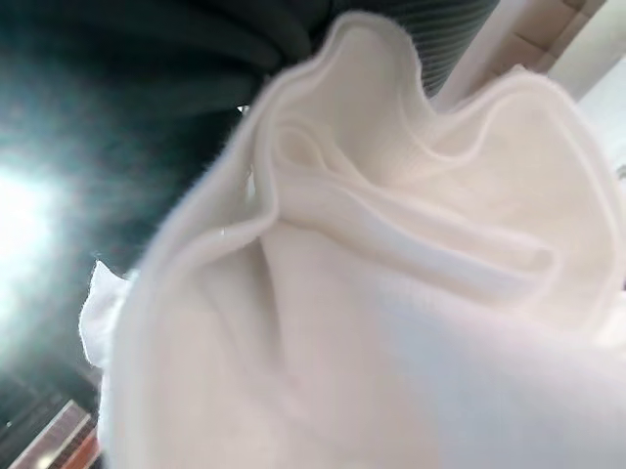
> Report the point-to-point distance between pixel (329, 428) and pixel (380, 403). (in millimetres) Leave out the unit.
13
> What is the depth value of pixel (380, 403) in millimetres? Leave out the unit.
68
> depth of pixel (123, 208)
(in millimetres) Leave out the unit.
73
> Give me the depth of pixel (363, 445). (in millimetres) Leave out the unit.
66
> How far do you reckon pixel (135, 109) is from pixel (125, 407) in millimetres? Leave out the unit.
53
